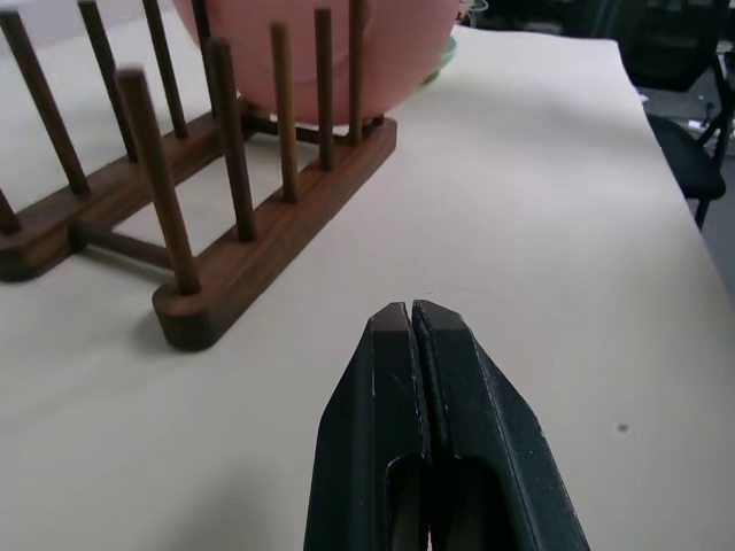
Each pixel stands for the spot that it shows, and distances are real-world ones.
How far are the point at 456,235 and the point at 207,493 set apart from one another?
0.16m

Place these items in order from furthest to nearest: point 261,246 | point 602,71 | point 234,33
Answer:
point 602,71 > point 234,33 > point 261,246

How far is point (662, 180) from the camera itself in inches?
11.55

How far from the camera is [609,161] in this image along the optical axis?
31.2 centimetres

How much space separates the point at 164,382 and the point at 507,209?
7.64 inches

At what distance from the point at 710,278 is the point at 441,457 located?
0.22m

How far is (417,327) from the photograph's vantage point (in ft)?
0.27

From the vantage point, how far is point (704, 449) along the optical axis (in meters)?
0.14

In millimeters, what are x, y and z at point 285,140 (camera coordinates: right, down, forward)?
(-36, -60, 198)

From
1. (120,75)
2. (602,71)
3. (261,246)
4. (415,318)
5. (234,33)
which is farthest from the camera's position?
(602,71)

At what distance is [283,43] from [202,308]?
0.11m

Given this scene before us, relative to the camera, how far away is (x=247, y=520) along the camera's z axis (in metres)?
0.12

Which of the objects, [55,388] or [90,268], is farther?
[90,268]

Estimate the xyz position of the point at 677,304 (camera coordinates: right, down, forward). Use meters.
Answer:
(0.138, 0.012, 0.200)

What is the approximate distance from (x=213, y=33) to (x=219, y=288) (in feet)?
0.62

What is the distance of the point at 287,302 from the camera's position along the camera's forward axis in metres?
0.19

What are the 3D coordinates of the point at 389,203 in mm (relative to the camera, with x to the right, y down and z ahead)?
(12, -42, 256)

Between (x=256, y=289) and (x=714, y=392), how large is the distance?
7.03 inches

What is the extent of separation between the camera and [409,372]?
0.07 m

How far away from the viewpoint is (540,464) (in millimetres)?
60

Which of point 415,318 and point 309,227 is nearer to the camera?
point 415,318

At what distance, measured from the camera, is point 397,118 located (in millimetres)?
352

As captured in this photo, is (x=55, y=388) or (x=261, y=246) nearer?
(x=55, y=388)
